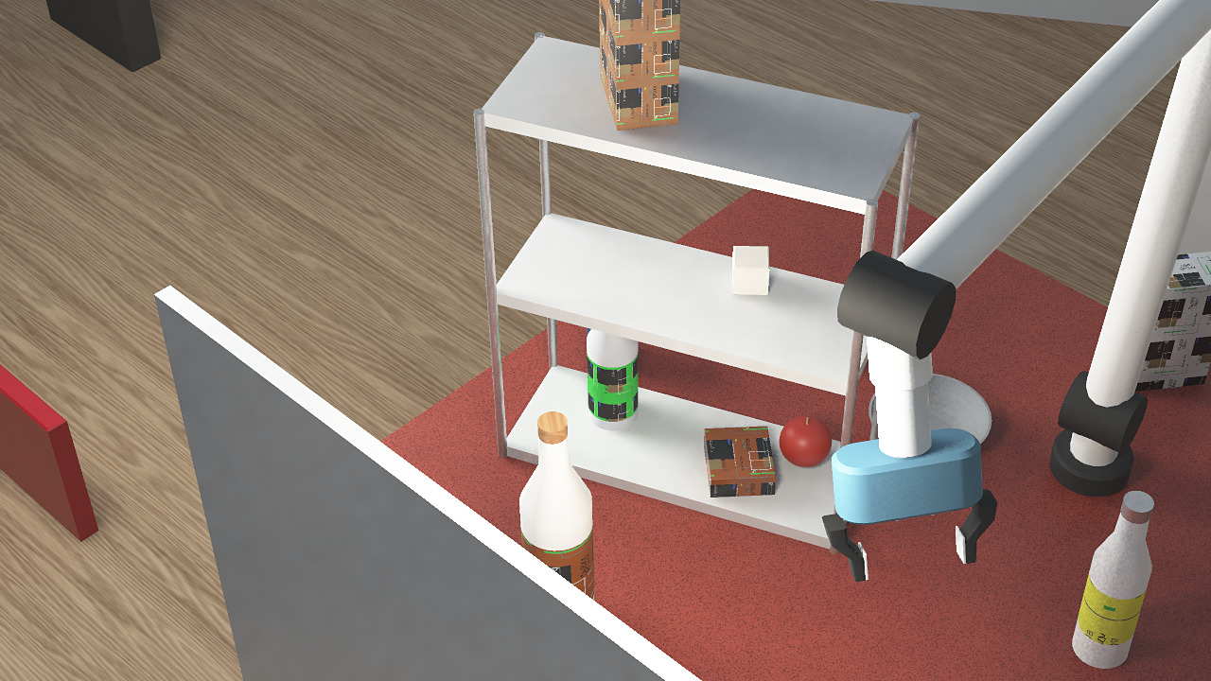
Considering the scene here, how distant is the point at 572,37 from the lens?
4.627 metres

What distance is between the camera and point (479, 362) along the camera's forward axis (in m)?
3.730

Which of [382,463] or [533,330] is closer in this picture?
[382,463]

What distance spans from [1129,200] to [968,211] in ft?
8.616

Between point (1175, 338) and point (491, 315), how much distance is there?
84.4 cm

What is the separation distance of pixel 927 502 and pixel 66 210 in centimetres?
292.3

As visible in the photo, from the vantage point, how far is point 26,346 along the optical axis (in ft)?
12.409

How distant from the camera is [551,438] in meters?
1.838

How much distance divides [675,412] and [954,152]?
217.7 centimetres

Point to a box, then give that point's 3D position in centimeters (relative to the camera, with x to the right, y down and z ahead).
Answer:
(739, 462), at (15.7, 14.2, 215.1)

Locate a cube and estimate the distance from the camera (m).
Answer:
[750, 270], 2.022 m

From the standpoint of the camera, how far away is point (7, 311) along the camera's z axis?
3.865 metres

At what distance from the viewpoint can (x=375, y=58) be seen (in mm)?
4567

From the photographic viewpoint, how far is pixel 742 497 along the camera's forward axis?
2151 mm

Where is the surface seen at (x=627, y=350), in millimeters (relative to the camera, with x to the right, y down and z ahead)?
(26, 12, 2158)

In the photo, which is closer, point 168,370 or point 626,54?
point 626,54

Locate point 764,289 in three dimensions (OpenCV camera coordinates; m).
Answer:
(0.177, -0.056, 2.040)

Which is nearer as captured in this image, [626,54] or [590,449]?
[626,54]

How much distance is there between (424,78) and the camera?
4.496 meters
